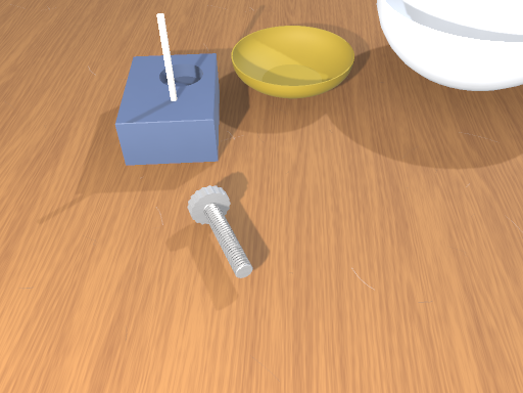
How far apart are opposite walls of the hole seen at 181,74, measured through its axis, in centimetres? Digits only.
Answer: 3.1
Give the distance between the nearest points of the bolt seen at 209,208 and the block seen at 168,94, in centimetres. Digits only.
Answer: 4.7
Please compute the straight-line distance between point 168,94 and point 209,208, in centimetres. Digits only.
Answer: 9.7
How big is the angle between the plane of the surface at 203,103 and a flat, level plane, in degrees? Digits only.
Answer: 0
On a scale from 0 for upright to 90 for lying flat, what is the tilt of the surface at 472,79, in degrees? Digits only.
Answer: 34
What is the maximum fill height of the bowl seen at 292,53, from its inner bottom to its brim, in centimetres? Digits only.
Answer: 2.3
